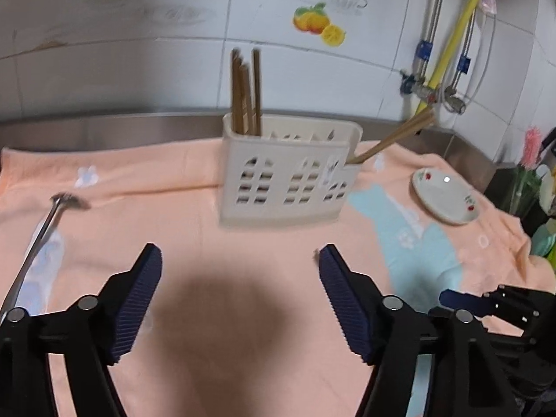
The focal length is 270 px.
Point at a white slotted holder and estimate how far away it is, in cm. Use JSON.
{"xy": [290, 174], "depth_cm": 32.4}
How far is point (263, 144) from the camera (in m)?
0.293
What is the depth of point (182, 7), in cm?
31.2
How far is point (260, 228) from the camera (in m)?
0.374
